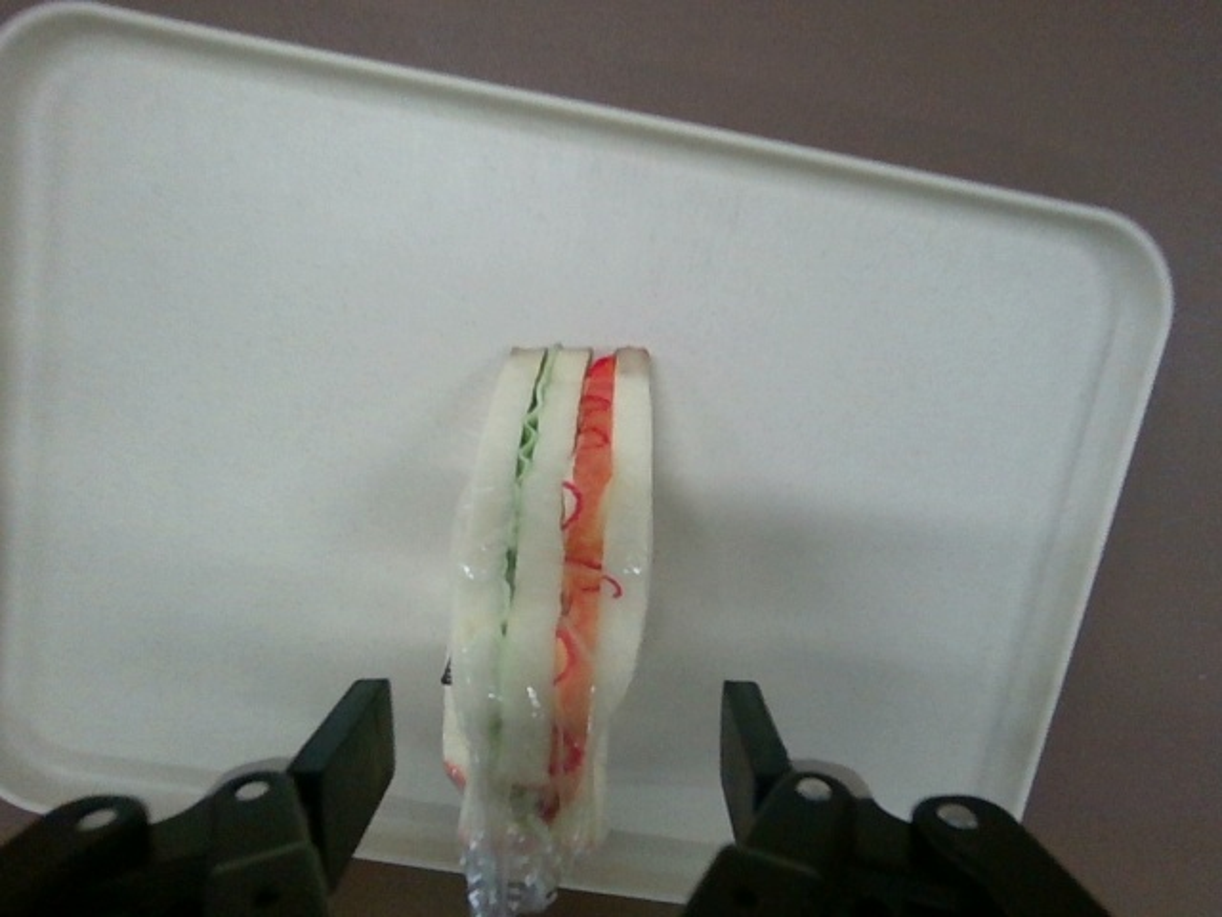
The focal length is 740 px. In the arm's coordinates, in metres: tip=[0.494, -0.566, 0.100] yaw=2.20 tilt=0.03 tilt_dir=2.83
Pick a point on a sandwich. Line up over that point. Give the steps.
Sandwich: at (554, 595)
Where the gripper would land: (563, 684)
Error right in the picture ≈ -0.002 m
Error up in the picture ≈ 0.020 m
Picture right, in the arm's axes = (cos(yaw), sin(yaw)) = (cos(2.20), sin(2.20)) = (-0.589, 0.808)
Picture up, in the arm's axes = (-sin(yaw), cos(yaw)) = (-0.808, -0.589)
Move = error right × picture right + error up × picture up = -0.002 × (-0.589, 0.808) + 0.020 × (-0.808, -0.589) = (-0.015, -0.013) m
Goal = tip + move = (0.494, -0.566) + (-0.015, -0.013) = (0.479, -0.579) m
Distance to move = √((-0.015)² + (-0.013)²) = 0.01985 m
Lined up before moving (within 0.02 m)? 0.01985 < 0.02, so yes
